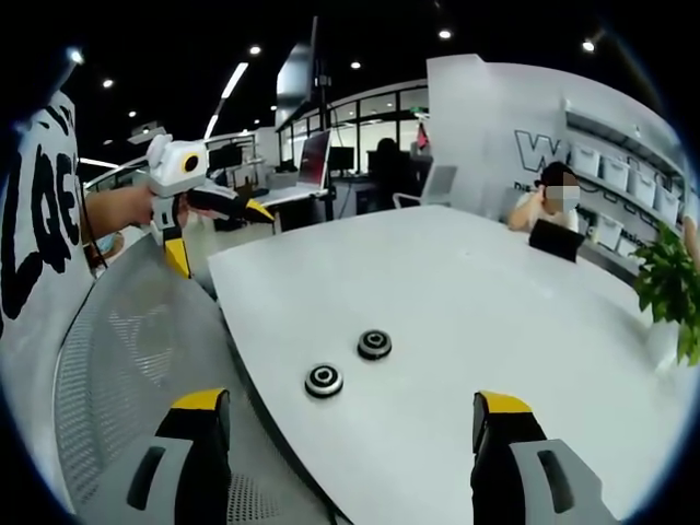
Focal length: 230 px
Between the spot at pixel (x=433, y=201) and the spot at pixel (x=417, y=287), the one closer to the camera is the spot at pixel (x=417, y=287).
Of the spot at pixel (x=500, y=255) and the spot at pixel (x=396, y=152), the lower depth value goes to the spot at pixel (x=500, y=255).
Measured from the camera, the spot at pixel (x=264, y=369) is two hundred sixty-four millimetres away.
